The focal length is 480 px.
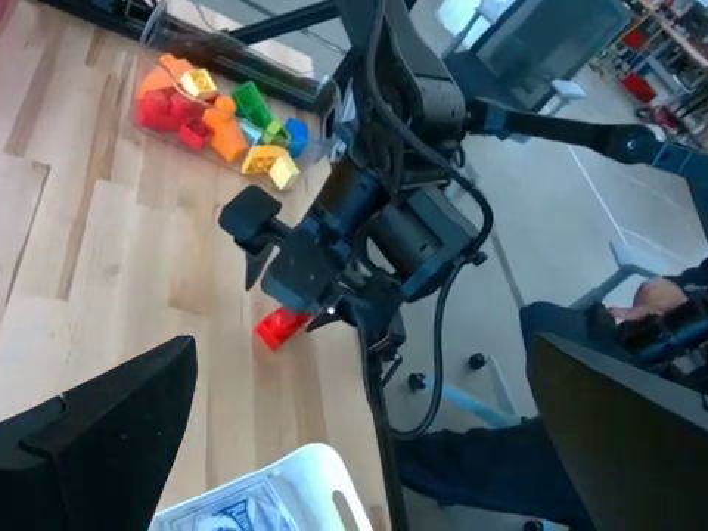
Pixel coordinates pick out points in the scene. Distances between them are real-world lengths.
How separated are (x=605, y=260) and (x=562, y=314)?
2154mm

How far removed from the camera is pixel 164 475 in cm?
8.9

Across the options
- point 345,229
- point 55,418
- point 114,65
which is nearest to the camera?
point 55,418

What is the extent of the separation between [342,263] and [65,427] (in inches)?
13.40

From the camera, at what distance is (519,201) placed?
312.8cm

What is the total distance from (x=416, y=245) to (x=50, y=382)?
1.008 feet

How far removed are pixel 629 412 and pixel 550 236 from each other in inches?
126.95

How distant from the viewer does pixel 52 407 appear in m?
0.07

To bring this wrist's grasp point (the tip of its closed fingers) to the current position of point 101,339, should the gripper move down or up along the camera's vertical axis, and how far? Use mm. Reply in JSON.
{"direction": "down", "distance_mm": 45}

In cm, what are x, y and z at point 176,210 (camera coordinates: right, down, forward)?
(-20.2, -6.3, 53.0)

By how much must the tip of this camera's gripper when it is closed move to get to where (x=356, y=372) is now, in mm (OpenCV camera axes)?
(-1, 102, 436)

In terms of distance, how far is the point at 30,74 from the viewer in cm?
51.9

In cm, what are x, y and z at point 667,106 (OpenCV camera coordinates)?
(346.4, -175.9, 550.8)

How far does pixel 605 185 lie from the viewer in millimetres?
4169

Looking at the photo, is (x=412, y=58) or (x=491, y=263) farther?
(x=491, y=263)

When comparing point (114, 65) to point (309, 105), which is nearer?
point (114, 65)

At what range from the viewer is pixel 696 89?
17.603 ft

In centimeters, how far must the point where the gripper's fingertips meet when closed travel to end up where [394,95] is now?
26.5

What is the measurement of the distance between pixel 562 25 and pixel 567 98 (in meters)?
0.39

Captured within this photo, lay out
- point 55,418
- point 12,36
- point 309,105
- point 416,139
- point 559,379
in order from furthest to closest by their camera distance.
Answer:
point 309,105 → point 12,36 → point 416,139 → point 559,379 → point 55,418

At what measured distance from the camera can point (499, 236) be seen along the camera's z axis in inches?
107.27

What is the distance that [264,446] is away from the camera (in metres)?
0.44

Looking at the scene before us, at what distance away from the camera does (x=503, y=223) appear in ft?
9.31

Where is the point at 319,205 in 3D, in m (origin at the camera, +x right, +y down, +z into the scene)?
(-0.029, -0.050, 0.397)

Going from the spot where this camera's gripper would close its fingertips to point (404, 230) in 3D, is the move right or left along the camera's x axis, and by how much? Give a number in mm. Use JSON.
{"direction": "right", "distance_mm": 34}

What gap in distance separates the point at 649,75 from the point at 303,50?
459.5 cm

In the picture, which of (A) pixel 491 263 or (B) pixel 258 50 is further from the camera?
(A) pixel 491 263
